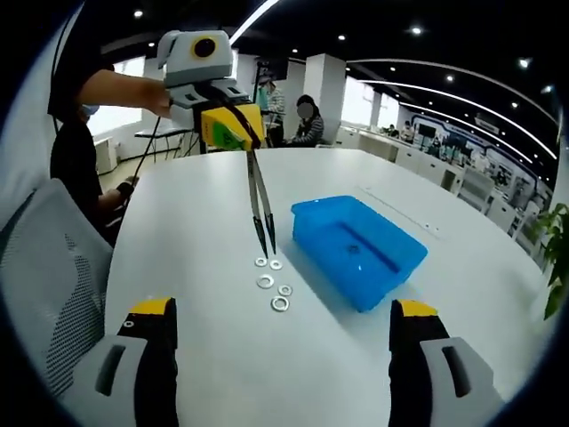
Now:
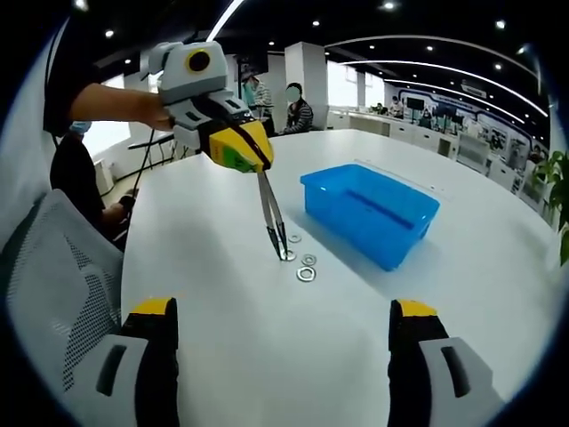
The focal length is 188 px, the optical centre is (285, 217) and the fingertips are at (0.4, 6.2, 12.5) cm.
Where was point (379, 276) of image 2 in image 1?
[351, 316]
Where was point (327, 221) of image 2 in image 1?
[311, 253]
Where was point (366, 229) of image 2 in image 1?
[349, 266]
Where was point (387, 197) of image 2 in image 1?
[376, 236]
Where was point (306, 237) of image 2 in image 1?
[287, 266]
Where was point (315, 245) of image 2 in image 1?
[294, 275]
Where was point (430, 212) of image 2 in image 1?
[417, 258]
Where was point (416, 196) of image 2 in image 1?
[406, 239]
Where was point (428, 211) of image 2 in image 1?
[416, 256]
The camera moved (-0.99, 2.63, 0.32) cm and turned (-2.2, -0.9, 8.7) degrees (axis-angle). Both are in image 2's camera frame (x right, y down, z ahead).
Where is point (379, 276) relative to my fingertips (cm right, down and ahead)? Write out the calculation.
Match in image 1: (351, 316)
Lens distortion: too large to triangulate
Depth by eye ≈ 17.1 cm
Right of the camera ≈ 9.7 cm
Down from the camera ≈ 6.1 cm
From the fingertips = (right, down, depth) − fingertips = (9.7, 6.1, 17.1) − (0.4, 6.2, 12.5) = (9.3, -0.1, 4.6) cm
Would closing now pinch that exact spot? no
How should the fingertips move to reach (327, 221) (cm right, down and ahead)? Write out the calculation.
Match in image 1: (311, 253)
Lens distortion: small
Corrected for the turn = (311, 253) rotated by (2.2, 0.9, -8.7) degrees = (318, 241)
Disparity in y = 241 − 221 = 20 px
Pixels from centre = 241 − 217 = 24 px
Depth = (focal length × move down − pixels from centre × move ahead) ÷ disparity = (188 × 2.63 − 24 × 0.32) ÷ 20 = (494.44 − 7.68) ÷ 20 = 486.76 ÷ 20 = 24.3 cm
Right of the camera = (x − centre x) × depth ÷ focal length = (327 − 285) × 24.3 ÷ 188 = 5.4 cm
Down from the camera = (y − centre y) × depth ÷ focal length = (221 − 217) × 24.3 ÷ 188 = 0.5 cm
From the fingertips = (right, down, depth) − fingertips = (5.4, 0.5, 24.3) − (0.4, 6.2, 12.5) = (5.0, -5.7, 11.8) cm
Would closing now pinch that exact spot? no
